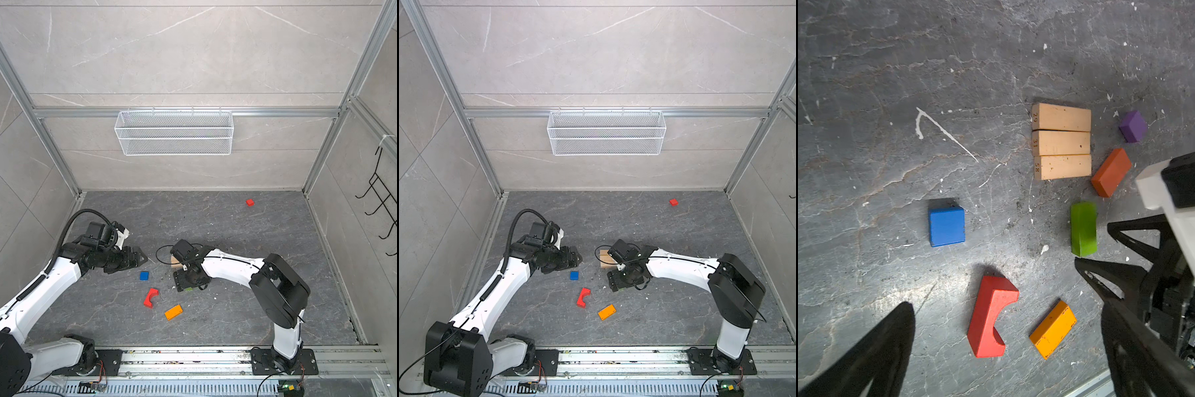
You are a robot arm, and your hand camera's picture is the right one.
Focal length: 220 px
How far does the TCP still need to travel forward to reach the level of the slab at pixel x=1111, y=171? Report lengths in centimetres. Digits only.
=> 21
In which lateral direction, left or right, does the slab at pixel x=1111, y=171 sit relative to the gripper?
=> right
